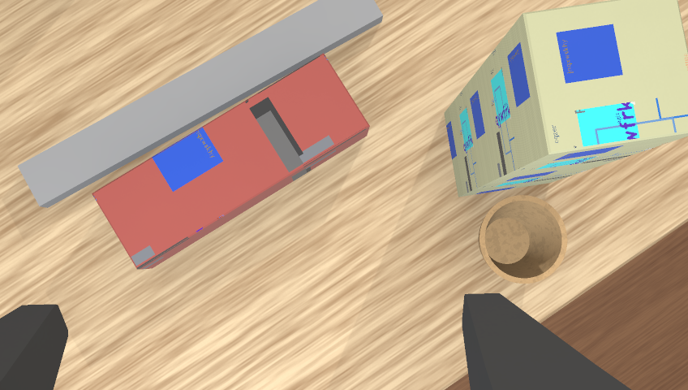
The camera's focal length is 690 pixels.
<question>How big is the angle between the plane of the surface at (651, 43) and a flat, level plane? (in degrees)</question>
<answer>0 deg.</answer>
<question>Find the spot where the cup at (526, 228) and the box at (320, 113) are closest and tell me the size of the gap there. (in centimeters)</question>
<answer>8.1 centimetres.</answer>
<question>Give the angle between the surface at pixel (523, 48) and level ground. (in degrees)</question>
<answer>90 deg.</answer>
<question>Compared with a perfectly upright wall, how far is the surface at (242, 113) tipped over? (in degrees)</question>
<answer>90 deg.</answer>
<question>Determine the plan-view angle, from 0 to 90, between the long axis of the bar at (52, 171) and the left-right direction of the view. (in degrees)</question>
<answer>30 deg.</answer>
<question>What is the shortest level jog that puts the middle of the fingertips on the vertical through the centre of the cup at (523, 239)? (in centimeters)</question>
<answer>12.2 centimetres.</answer>
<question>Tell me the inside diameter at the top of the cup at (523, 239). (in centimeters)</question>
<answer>4.2 centimetres.</answer>
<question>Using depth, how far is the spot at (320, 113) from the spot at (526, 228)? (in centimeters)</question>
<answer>14.1 centimetres.</answer>
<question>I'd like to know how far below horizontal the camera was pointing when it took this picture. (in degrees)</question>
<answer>85 deg.</answer>
